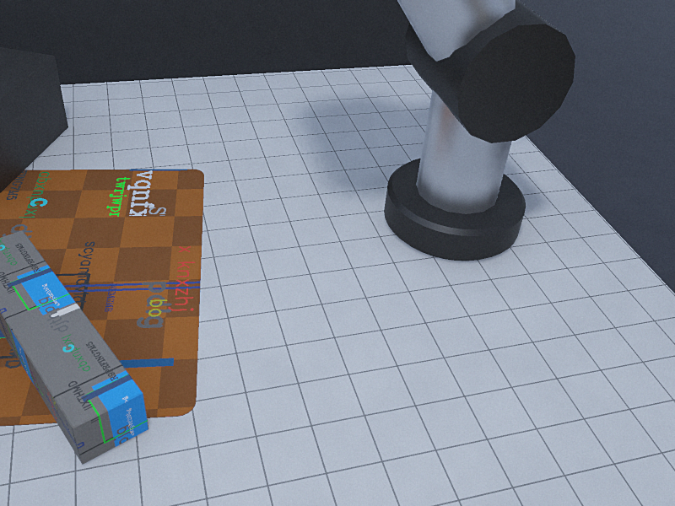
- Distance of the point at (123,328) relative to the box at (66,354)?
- Estimated: 75 millimetres.
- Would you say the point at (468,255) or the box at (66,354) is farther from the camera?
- The more distant is the point at (468,255).
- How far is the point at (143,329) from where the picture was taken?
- It's roughly 531 millimetres from the lens.
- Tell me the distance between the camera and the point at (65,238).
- It's about 607 millimetres away.
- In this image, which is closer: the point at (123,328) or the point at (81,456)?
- The point at (81,456) is closer to the camera.
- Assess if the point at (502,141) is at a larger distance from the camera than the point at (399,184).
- No
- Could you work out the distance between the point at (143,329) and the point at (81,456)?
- About 120 millimetres, straight-line.
